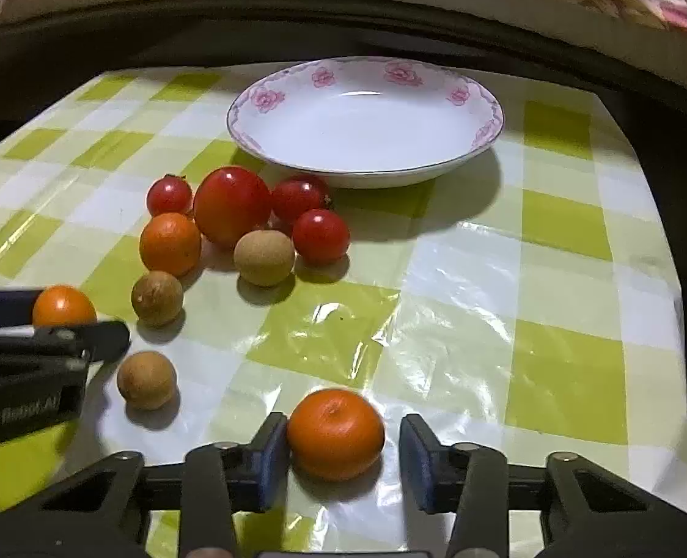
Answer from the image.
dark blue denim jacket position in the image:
No dark blue denim jacket in view.
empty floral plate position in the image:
(241, 115)
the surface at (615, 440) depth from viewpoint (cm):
15.2
